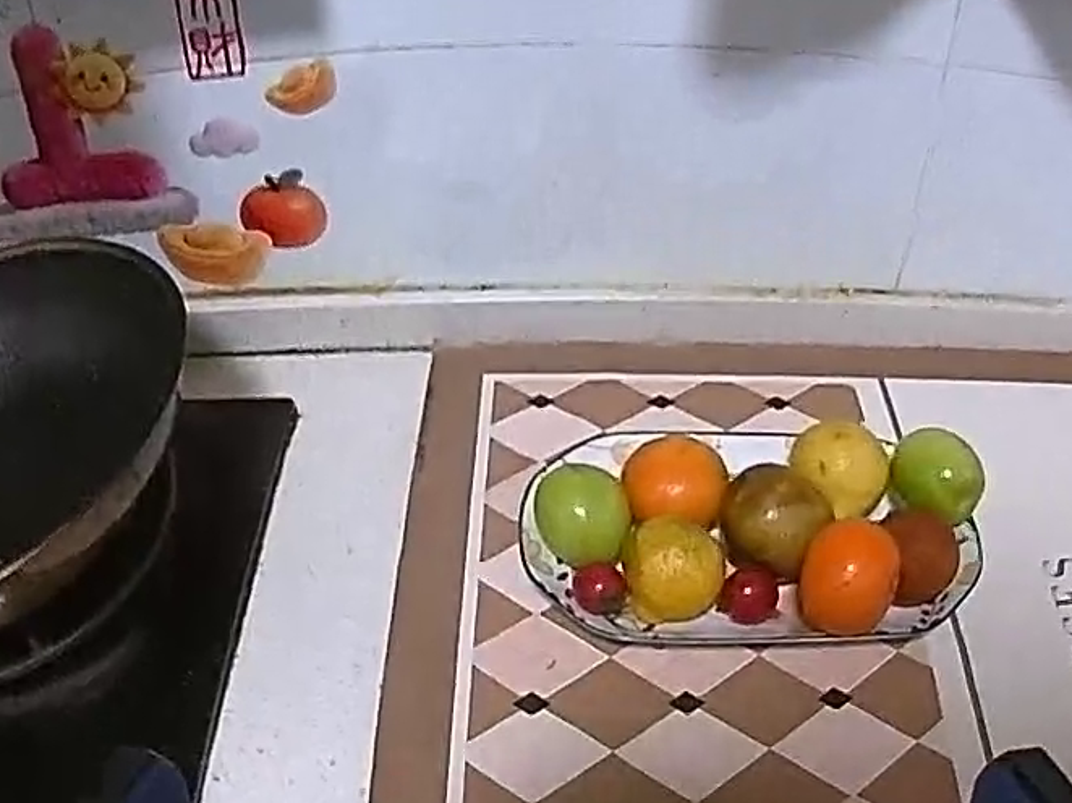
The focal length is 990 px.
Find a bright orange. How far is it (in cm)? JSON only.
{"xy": [850, 572], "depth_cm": 49.6}
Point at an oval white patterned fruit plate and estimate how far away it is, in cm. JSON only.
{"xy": [679, 638], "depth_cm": 53.8}
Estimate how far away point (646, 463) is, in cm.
57.7
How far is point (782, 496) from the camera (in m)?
0.539
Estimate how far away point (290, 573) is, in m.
0.586
